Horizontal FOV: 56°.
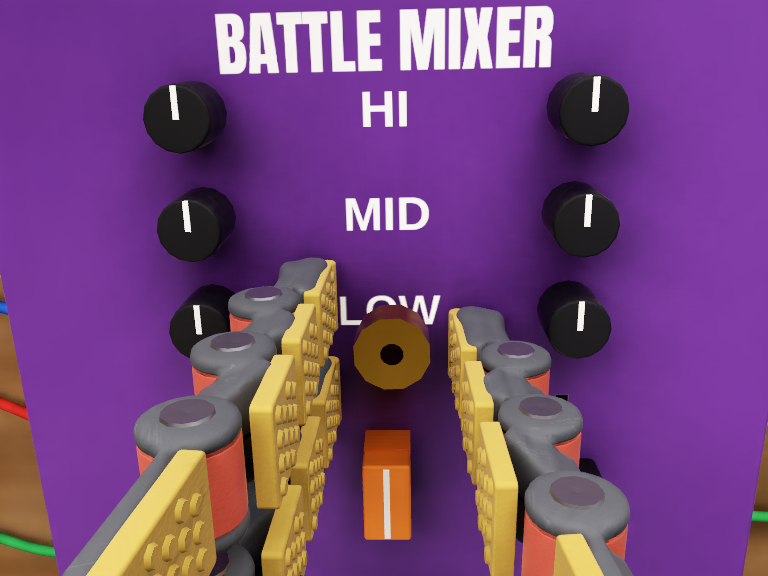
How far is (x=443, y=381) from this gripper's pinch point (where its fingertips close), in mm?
28

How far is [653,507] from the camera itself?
0.662 feet

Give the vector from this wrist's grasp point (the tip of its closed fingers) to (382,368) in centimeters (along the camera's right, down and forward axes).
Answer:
(-0.2, 0.0, 0.9)

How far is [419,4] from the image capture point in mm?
163

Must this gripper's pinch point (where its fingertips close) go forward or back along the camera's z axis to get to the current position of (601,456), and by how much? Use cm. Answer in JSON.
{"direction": "forward", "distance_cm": 3.0}

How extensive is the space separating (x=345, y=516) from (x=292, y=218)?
0.087m

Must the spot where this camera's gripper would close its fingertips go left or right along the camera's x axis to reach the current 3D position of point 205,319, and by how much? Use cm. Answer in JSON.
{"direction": "left", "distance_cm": 4.4}

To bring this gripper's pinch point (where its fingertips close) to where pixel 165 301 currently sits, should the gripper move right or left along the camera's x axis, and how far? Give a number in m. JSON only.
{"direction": "left", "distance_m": 0.058}

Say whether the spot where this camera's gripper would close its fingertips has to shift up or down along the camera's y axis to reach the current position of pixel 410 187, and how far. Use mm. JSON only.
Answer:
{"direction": "up", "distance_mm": 44}

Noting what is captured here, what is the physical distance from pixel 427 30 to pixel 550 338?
0.250 ft

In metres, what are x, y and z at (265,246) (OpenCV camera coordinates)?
(-0.030, -0.010, 0.182)

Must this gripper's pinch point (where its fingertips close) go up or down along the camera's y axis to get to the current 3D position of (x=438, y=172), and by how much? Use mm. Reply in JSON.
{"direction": "up", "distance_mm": 48}

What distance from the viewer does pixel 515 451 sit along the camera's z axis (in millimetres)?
121

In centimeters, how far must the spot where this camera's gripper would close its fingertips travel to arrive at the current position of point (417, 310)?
2.4

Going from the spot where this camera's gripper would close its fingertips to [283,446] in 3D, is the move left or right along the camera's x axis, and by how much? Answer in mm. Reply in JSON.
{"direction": "left", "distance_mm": 17}

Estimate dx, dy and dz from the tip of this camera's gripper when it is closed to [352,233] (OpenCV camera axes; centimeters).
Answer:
(-1.0, -3.4, 1.2)

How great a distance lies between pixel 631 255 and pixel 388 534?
93mm

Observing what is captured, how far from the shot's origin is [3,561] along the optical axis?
0.301 meters

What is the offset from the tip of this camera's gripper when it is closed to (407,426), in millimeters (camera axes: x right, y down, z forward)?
(4, 17, 29)

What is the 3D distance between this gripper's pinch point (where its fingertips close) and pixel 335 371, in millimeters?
21
